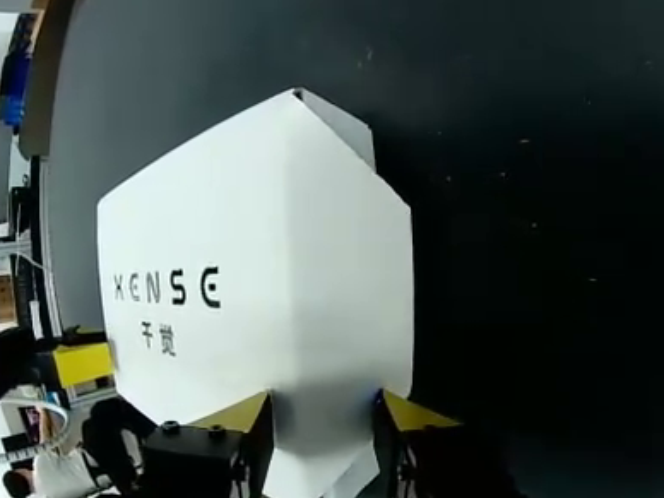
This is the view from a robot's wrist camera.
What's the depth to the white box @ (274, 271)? About 4.2 in.
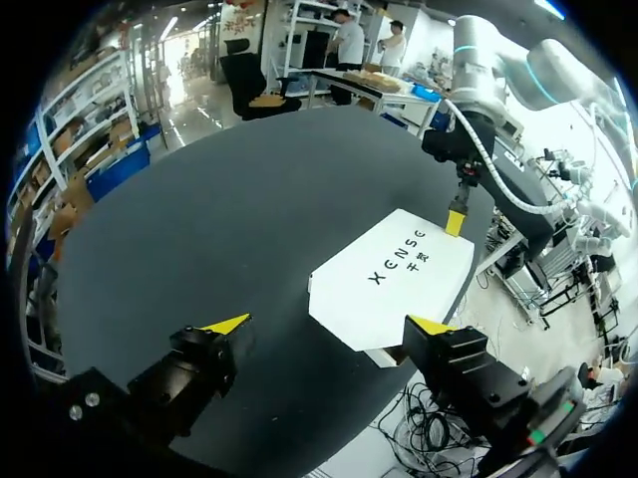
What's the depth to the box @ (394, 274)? About 8.9 in.
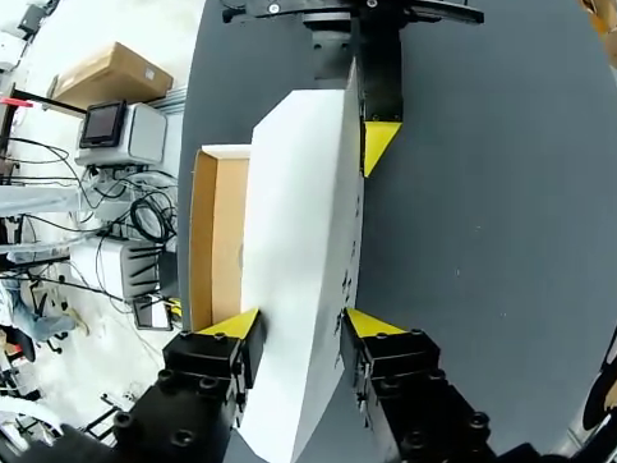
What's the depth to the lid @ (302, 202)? About 4.1 in.
